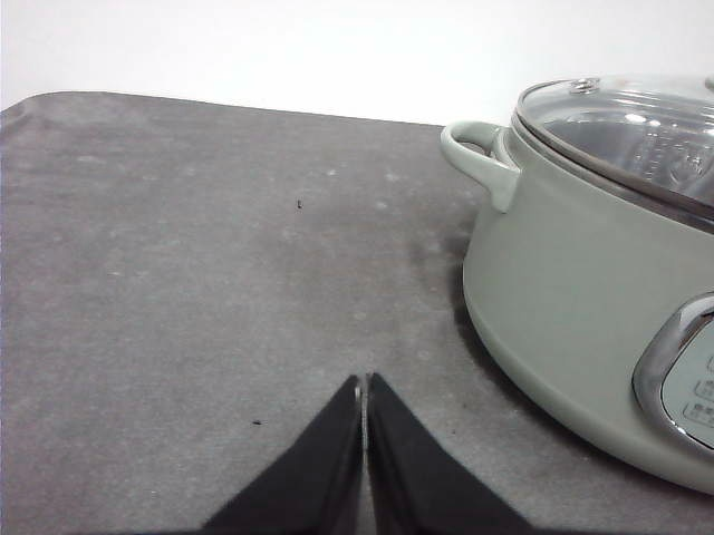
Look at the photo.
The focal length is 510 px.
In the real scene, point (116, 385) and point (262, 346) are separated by 8.0 centimeters, point to point.
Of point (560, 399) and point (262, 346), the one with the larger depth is point (262, 346).
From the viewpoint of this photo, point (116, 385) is 27.0 centimeters away.
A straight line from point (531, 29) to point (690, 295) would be 58.1 centimeters long.
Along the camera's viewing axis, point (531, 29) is 66.6 centimeters out.
